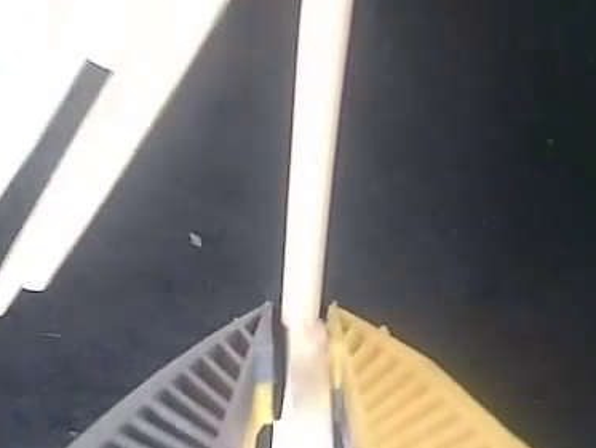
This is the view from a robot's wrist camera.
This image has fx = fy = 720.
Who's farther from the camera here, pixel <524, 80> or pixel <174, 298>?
pixel <174, 298>

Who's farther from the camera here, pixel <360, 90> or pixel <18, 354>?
pixel <18, 354>

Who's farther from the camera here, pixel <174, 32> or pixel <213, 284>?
pixel <213, 284>

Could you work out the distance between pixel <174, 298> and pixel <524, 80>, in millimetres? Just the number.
107

